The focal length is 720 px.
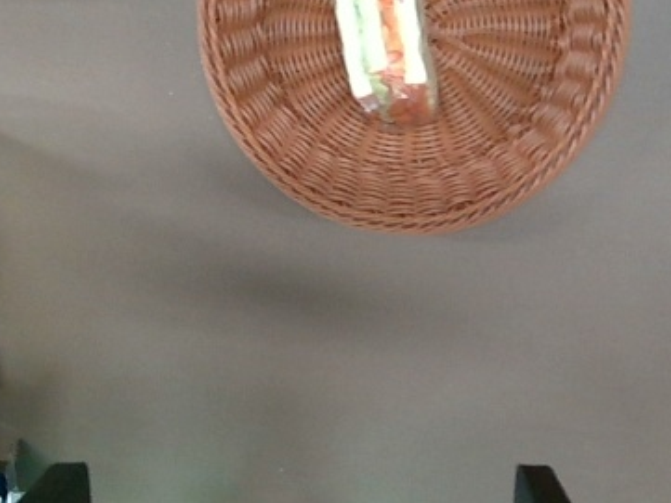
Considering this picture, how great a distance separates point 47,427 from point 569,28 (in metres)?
0.583

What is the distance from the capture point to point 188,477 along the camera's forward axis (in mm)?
699

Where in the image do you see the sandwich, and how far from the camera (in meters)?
(383, 13), 0.442 meters

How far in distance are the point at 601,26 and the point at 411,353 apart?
306 millimetres

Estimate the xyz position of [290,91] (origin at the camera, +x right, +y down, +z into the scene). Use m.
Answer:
(-0.034, -0.124, 0.558)

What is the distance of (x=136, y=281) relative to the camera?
637 millimetres

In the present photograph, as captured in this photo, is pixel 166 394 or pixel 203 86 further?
pixel 166 394

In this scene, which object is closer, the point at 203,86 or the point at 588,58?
the point at 588,58

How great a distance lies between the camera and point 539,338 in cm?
61.2

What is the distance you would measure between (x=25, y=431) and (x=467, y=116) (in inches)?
20.06

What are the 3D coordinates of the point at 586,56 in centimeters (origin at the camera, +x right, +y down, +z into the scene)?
(17.6, -13.7, 49.8)

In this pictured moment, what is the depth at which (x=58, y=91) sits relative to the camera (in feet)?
1.937

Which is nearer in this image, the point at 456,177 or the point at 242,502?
the point at 456,177

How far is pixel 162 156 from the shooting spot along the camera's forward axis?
598mm

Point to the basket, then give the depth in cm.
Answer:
(506, 125), 54.4 cm

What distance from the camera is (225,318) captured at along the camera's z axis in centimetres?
63.9

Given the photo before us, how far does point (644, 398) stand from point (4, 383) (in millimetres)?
584

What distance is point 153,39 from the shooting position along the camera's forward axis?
0.568 meters

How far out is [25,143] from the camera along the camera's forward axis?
60.8 cm
